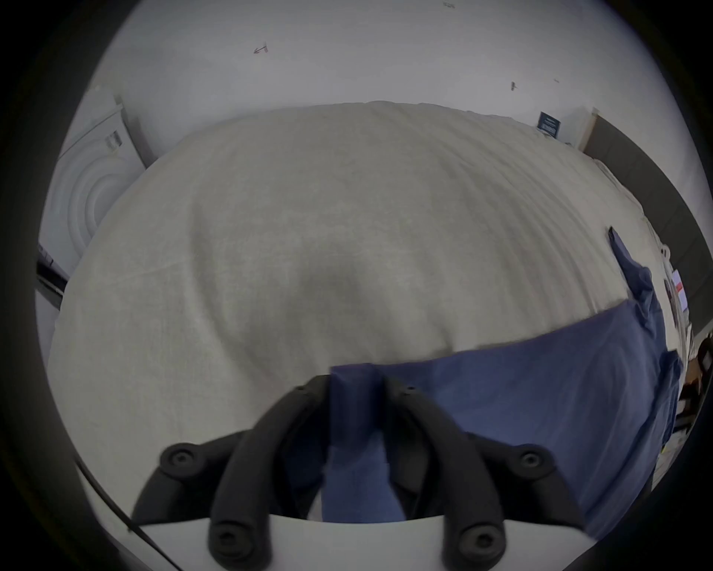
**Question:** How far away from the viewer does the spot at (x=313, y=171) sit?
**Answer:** I'd say 23.6 cm.

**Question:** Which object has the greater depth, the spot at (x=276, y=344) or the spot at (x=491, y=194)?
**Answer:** The spot at (x=491, y=194), by depth.

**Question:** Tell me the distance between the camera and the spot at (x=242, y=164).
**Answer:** Depth: 26.7 cm.

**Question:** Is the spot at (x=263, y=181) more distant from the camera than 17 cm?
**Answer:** Yes

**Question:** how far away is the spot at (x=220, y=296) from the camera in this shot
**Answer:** 15.2 cm or so.

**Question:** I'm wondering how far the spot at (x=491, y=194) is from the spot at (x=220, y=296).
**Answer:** I'd say 31.6 cm.

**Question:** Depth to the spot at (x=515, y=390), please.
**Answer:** About 12.1 cm from the camera.

